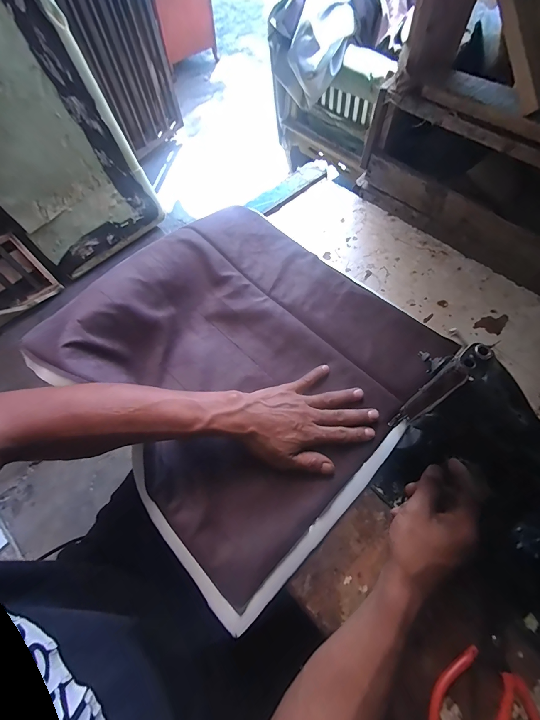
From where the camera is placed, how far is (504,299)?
20.35 inches

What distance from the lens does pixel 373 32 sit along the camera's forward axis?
3.782 feet

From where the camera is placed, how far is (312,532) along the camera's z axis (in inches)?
14.54

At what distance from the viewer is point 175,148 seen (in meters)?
2.095

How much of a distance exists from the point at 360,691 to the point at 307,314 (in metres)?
0.428

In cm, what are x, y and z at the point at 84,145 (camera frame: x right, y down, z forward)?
(-73.7, -85.0, 125.3)

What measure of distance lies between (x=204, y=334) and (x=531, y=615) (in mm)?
518

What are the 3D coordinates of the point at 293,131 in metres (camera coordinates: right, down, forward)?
(0.119, -1.140, 1.577)

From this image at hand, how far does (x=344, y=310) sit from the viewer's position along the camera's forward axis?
50.7 cm

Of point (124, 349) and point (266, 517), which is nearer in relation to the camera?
point (266, 517)

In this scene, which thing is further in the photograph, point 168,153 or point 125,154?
point 168,153

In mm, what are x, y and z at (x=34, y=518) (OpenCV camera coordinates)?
(-785, 530, 1054)

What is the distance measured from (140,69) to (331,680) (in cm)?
275.3

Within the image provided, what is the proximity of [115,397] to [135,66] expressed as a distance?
2.470 meters

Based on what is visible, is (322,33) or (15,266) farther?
(15,266)

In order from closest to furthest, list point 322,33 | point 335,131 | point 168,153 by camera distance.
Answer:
point 322,33 → point 335,131 → point 168,153

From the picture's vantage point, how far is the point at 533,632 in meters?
0.325

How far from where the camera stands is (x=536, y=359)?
1.530 ft

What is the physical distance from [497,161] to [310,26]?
0.982m

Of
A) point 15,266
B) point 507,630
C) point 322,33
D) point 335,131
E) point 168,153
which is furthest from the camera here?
point 168,153

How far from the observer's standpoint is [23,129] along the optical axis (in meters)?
1.103

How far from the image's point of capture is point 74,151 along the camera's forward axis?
122.8 cm

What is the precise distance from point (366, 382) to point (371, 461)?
107 mm
